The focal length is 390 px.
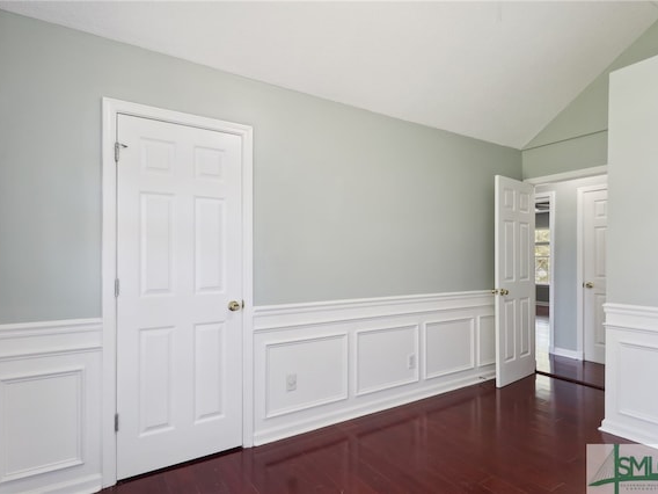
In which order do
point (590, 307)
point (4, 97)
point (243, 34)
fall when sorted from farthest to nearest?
point (590, 307)
point (243, 34)
point (4, 97)

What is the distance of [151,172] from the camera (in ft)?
7.59

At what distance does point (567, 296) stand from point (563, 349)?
2.24ft

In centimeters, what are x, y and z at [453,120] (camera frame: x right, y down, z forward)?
(117, -119, 361)

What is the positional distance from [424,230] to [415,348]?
1.07 m

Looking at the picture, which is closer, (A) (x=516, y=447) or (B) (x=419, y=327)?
(A) (x=516, y=447)

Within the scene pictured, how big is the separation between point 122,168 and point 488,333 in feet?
11.9

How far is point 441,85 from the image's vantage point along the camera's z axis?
10.5ft

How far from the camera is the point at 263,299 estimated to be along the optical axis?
2.70 meters

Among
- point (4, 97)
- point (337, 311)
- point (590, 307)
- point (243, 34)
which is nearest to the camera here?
point (4, 97)

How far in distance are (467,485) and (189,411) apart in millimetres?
1703

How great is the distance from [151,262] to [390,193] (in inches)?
77.5

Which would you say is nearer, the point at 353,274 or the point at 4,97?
the point at 4,97

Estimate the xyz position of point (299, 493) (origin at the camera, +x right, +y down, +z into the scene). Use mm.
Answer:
(-161, 1349, 2122)

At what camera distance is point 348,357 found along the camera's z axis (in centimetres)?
306

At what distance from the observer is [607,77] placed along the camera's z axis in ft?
11.6

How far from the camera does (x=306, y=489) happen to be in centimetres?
215

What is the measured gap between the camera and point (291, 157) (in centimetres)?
281

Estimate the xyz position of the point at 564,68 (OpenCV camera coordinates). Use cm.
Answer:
(209, -157, 339)

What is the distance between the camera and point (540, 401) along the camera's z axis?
132 inches

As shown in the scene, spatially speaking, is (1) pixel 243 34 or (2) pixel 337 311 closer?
(1) pixel 243 34

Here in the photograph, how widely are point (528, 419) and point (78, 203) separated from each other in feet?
11.3

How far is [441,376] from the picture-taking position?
3635 mm
